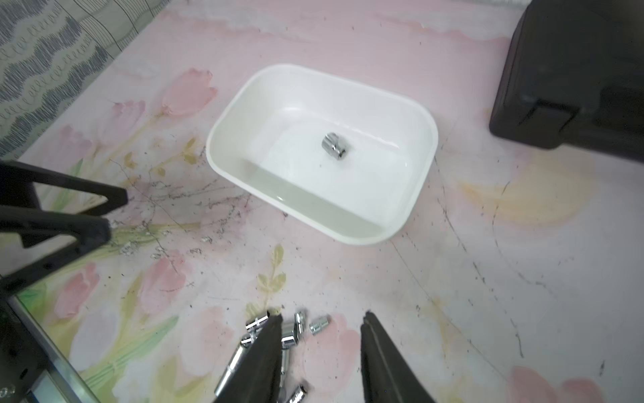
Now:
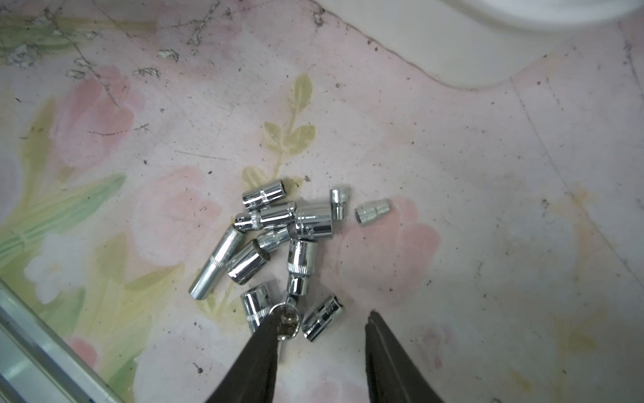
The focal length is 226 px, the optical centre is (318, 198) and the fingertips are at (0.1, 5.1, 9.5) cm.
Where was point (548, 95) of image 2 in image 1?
[409, 242]
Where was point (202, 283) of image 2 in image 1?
[221, 386]
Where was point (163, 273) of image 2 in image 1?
[198, 381]
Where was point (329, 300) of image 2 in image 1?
[297, 389]
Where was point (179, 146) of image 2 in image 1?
[210, 294]
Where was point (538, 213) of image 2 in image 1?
[415, 314]
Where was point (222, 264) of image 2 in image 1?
[234, 370]
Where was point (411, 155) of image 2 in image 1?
[339, 285]
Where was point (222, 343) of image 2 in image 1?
out of view
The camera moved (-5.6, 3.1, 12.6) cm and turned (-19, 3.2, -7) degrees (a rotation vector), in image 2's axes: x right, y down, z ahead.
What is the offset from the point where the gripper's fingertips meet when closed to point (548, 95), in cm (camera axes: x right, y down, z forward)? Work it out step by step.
Match in image 1: (409, 242)
Lens distortion: small
With the camera's turn undone = (409, 242) rotated by (19, -3.2, 7) degrees = (392, 176)
Disparity in x = 392 - 548 = -156 px
Pixels from centre = 392 - 318 = 74 px
Depth = (focal length × move right - pixels from centre × move ahead) / disparity = (226 × (-5.6) - 74 × 12.6) / (-156) = (-1265.6 - 932.4) / (-156) = -2198 / (-156) = 14.1 cm
Right of the camera ≈ 14.4 cm
Down from the camera ≈ -6.0 cm
From the fingertips = (right, down, depth) - fingertips = (14.4, -6.0, 14.1) - (0.1, 5.1, 9.5) = (14.3, -11.1, 4.6) cm
Between the fingers? no
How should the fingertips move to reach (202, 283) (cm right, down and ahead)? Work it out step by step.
Match in image 1: (221, 386)
Lens distortion: small
With the camera's turn undone = (221, 386) rotated by (19, -3.2, 7) degrees = (209, 276)
Disparity in x = 209 - 202 = 7 px, too small to triangulate
Depth by eye ≈ 13.7 cm
Right of the camera ≈ -7.1 cm
Down from the camera ≈ 4.8 cm
From the fingertips = (right, down, depth) - fingertips = (-7.1, 4.8, 13.7) - (0.1, 5.1, 9.5) = (-7.2, -0.3, 4.2) cm
Between the fingers? no
